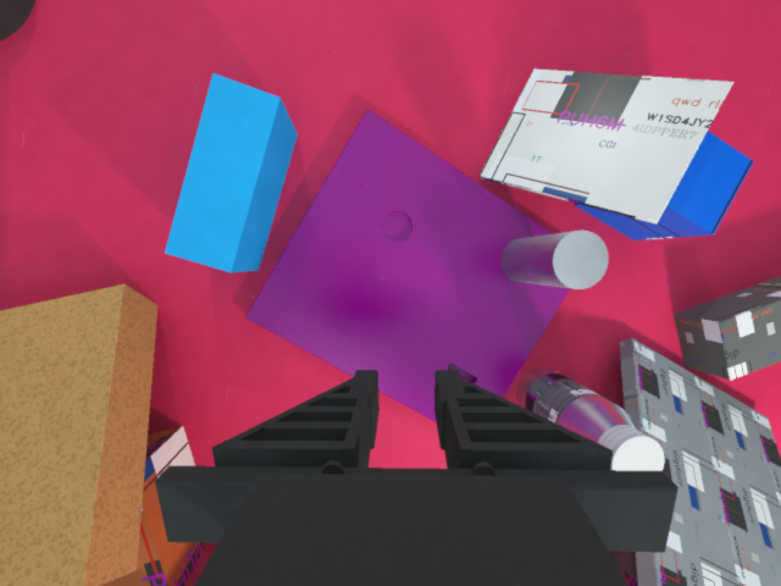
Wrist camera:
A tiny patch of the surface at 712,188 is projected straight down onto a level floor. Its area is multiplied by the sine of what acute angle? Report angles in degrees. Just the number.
90
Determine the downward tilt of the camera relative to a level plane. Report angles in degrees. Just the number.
82
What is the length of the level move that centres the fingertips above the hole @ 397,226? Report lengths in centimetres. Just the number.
7.7
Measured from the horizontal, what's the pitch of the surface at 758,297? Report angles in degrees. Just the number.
90
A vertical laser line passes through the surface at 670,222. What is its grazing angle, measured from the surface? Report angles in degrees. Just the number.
0
